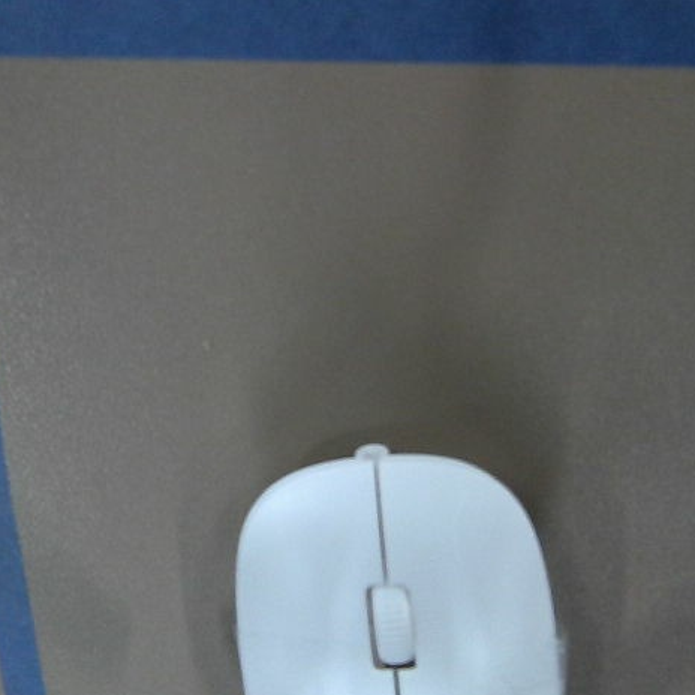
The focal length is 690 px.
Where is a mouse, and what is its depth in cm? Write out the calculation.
Location: (393, 593)
Endpoints: (235, 580), (547, 580)
Size in pixels = 547 - 235 = 312 px
Real size ~ 5.8 cm
Depth = focal length * real size / size in pixels = 690 * 5.8 / 312 = 12.8 cm
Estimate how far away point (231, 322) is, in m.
0.14
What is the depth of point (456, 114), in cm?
11.8
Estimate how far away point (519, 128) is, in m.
0.12
